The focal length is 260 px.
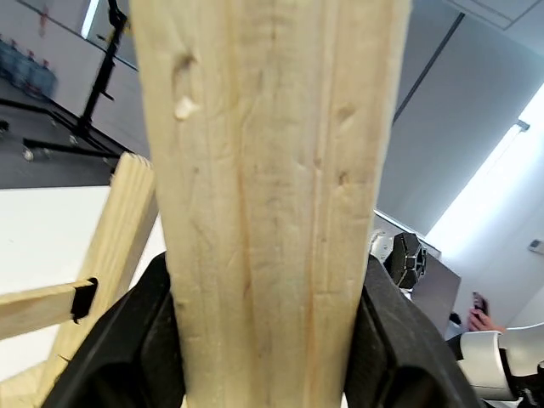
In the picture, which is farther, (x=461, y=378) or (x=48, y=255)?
(x=48, y=255)

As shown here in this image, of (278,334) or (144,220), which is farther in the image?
(144,220)

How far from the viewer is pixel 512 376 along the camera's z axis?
291 mm

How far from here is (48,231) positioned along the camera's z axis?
0.410m

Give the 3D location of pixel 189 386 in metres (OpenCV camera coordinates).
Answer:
(-0.022, 0.043, 0.068)

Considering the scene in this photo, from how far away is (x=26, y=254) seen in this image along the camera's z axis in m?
0.353

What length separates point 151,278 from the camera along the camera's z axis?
66 millimetres

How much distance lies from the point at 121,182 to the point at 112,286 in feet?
0.262

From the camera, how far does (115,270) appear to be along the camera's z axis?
0.197 meters

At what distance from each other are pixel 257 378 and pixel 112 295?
178 mm

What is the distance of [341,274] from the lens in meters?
0.057

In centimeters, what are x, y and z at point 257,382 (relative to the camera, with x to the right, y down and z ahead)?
(-0.4, 4.1, 6.7)

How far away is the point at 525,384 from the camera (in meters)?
0.279

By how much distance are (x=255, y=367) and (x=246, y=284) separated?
24 mm

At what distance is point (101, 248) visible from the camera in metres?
0.197

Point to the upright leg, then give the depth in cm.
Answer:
[272, 212], 5.3 cm

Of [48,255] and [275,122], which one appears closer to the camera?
[275,122]

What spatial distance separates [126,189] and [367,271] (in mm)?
184
